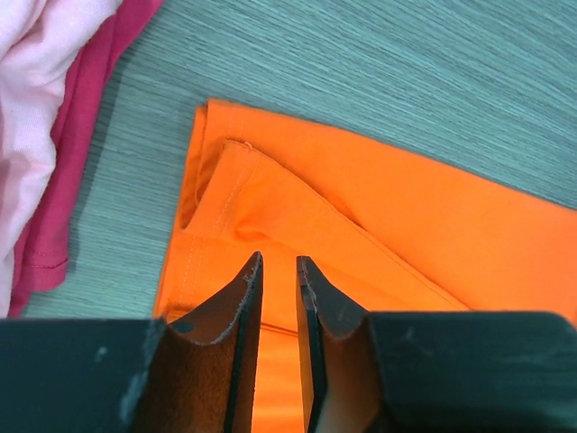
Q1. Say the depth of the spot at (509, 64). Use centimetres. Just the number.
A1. 23.6

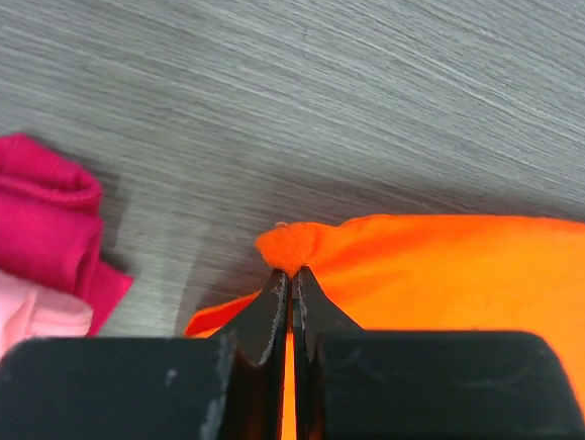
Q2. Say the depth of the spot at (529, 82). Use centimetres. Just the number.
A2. 22.3

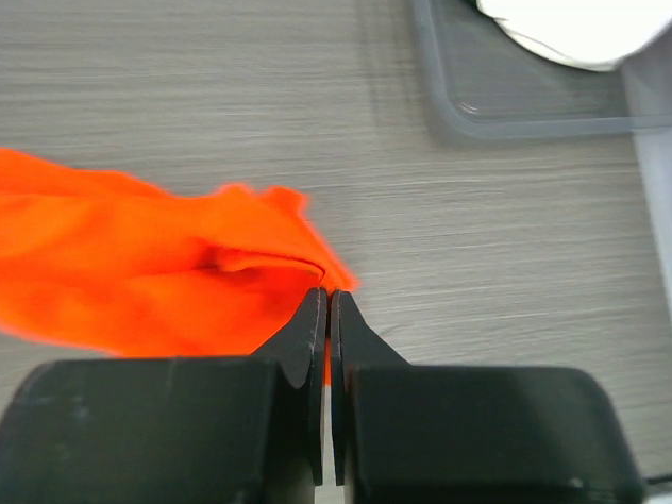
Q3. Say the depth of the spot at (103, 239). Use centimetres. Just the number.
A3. 29.9

